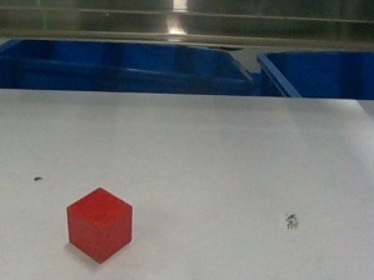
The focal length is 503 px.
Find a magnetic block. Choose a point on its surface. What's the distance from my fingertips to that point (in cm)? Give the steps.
Where the fingertips would meet: pixel (194, 254), depth: about 10.1 cm
Magnetic block: pixel (100, 224), depth: about 35.7 cm
Ahead = object depth - fingertip depth = 35.7 - 10.1 = 25.6 cm
Right of the fingertips: about -4.4 cm
Down from the fingertips: about 3.6 cm
Straight-line distance = sqrt(ahead^2 + right^2 + down^2) = sqrt(25.6^2 + (-4.4)^2 + 3.6^2) = 26.2 cm
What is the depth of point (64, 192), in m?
0.44
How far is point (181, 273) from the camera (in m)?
0.36
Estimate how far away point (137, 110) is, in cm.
57.3
